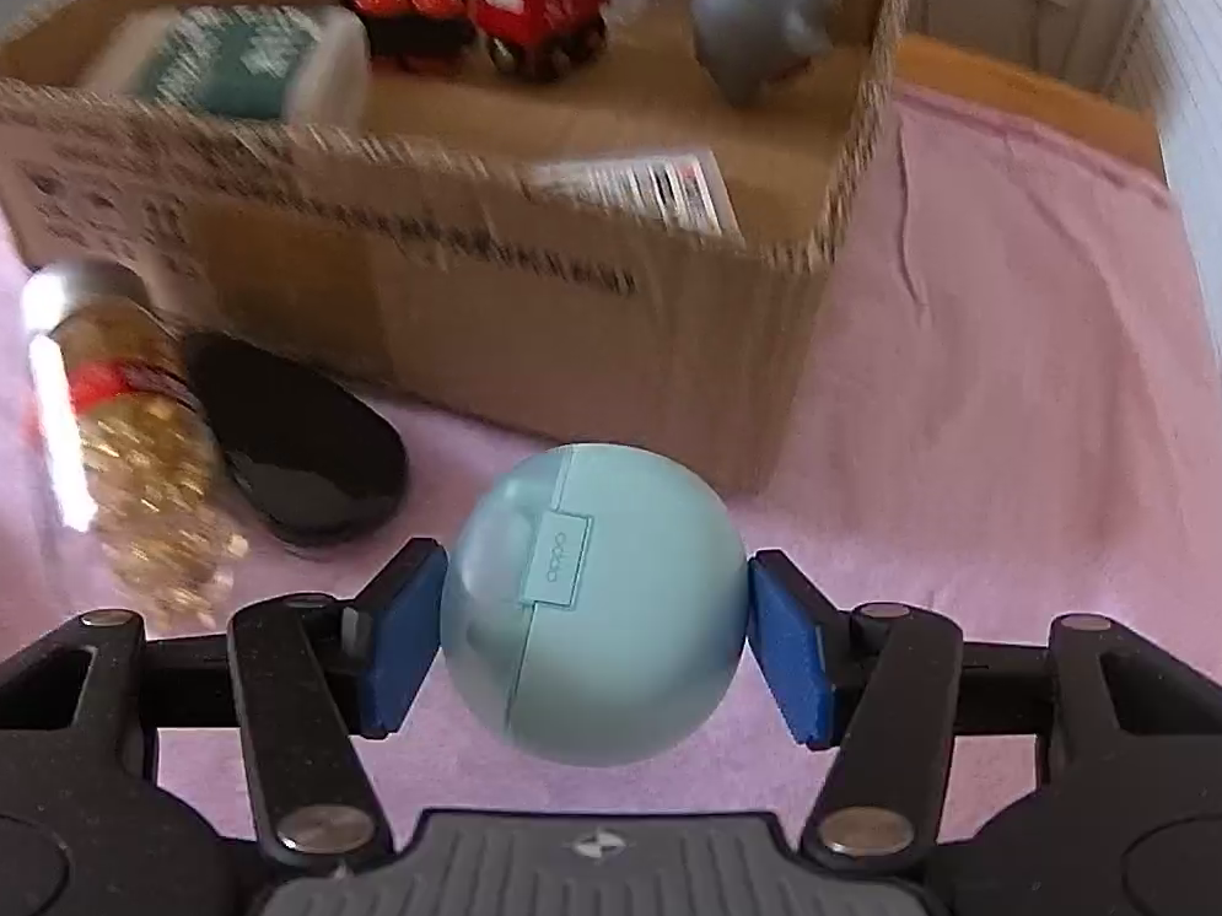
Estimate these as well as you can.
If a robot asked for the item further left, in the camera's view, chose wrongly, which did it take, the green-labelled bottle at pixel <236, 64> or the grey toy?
the grey toy
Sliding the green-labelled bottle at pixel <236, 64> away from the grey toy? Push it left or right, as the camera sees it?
left
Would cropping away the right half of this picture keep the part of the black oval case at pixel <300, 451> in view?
yes
